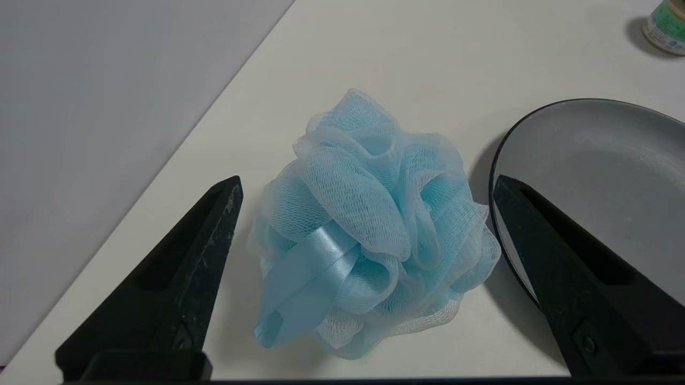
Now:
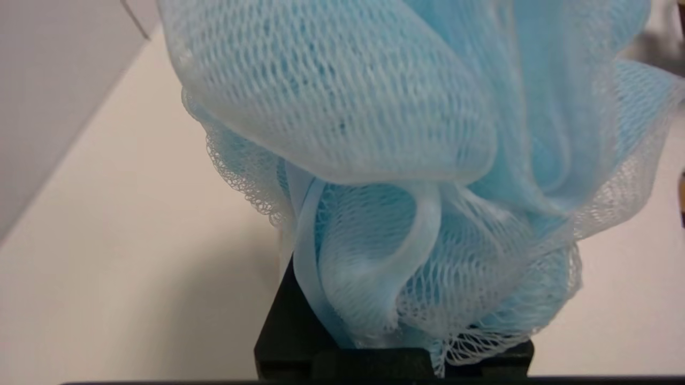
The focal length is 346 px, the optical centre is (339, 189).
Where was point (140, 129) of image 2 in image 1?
[287, 85]
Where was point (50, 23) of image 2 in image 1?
out of view
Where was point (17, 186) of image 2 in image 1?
[164, 125]
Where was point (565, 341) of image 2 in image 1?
out of view
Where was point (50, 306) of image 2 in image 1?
hidden
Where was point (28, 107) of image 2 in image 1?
[195, 37]
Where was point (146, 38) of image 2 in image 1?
out of view
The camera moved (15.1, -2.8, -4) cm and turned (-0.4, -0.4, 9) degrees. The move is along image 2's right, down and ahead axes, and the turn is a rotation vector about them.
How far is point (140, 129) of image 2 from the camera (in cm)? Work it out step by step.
In image 1: (287, 85)
Lens distortion: small
Without the rotation = (287, 85) rotated by (0.4, 0.4, -9) degrees = (274, 92)
Disparity in x = 274 − 140 = 134 px
Pixels from centre = 274 − 339 = -65 px
Depth = (focal length × move right − pixels from centre × move ahead) ÷ disparity = (346 × 15.1 − (-65) × (-4)) ÷ 134 = (5224.6 − 260) ÷ 134 = 4964.6 ÷ 134 = 37.0 cm
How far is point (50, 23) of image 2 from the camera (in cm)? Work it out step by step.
In image 1: out of view, so can't triangulate
Estimated depth ≈ 30.6 cm
